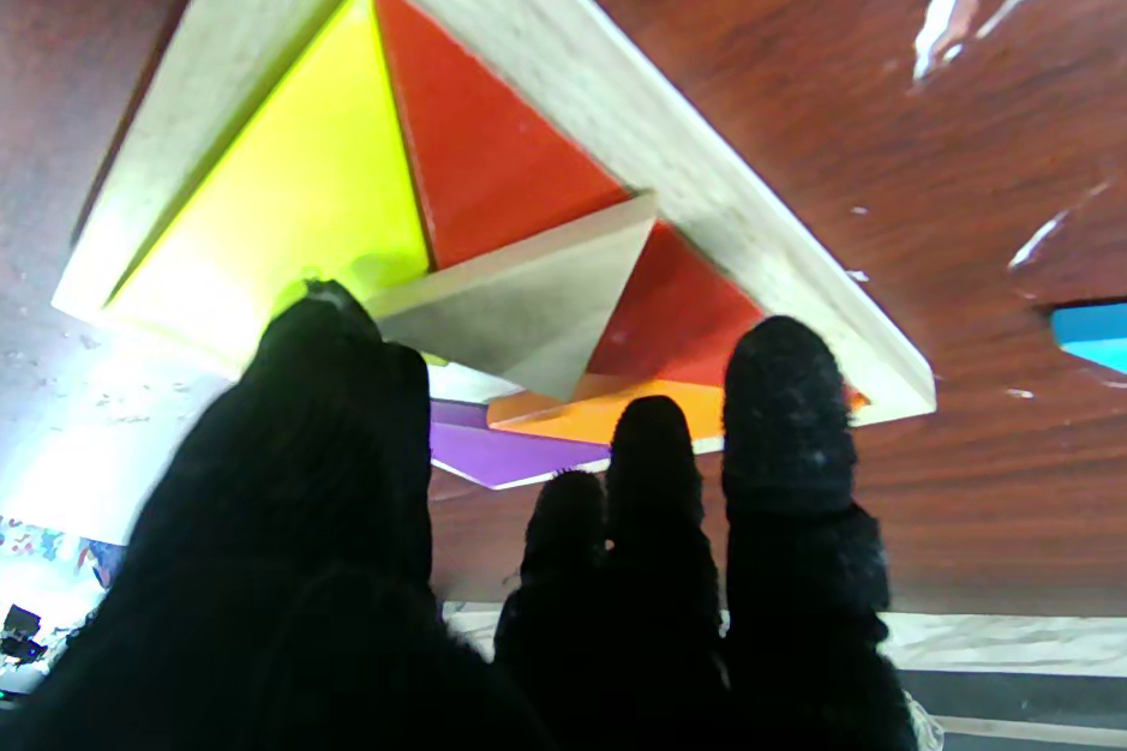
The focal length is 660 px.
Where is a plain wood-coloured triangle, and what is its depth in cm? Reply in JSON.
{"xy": [508, 313], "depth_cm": 12.1}
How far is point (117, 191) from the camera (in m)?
0.121
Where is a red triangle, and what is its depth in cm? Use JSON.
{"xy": [508, 178], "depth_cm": 10.2}
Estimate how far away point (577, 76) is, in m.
0.086
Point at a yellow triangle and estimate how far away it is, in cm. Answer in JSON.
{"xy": [299, 208], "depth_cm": 11.7}
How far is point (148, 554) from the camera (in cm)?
6.8
